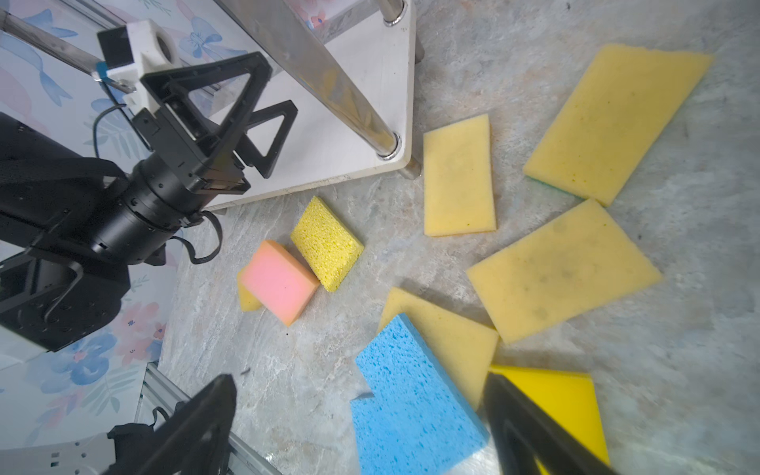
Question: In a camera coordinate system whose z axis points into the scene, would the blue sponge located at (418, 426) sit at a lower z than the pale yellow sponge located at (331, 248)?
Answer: yes

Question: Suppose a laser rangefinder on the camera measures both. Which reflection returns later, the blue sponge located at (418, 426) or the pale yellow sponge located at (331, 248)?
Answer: the pale yellow sponge

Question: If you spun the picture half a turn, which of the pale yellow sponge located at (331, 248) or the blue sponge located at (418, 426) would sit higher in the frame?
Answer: the blue sponge

